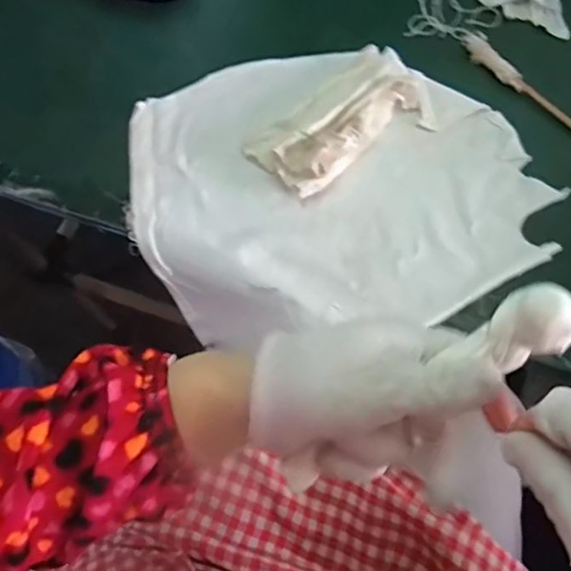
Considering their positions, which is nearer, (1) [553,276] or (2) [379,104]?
(1) [553,276]

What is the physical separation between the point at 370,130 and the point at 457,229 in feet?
0.421

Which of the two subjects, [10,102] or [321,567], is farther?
[10,102]

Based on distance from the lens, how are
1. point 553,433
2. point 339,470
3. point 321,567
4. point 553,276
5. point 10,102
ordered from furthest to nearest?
point 10,102 → point 553,276 → point 321,567 → point 339,470 → point 553,433

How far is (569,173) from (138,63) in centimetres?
46.3

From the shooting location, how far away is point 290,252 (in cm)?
48.9

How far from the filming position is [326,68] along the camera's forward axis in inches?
22.67

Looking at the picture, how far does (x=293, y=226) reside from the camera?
50.2 centimetres

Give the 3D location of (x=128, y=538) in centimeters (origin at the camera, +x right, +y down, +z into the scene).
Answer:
(-11.2, 18.1, 40.6)

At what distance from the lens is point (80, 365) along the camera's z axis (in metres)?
0.278

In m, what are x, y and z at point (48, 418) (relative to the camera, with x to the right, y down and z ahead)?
(-0.105, 0.060, 0.257)

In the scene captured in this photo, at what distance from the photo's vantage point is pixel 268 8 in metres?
0.655

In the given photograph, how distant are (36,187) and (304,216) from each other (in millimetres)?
250

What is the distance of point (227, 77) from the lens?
22.80 inches

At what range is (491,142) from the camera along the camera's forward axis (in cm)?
52.6

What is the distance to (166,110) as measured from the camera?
56.9 centimetres

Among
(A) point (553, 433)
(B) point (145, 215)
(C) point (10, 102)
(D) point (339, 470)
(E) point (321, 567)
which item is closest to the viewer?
(A) point (553, 433)

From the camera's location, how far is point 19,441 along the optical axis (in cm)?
25.9

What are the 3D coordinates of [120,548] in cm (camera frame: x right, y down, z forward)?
(-11.8, 19.0, 40.9)

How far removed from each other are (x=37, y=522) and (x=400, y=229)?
1.156ft

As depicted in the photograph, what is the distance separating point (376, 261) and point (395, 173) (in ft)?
0.309

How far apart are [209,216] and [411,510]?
0.984 feet

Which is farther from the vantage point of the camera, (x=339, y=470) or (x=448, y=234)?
(x=448, y=234)
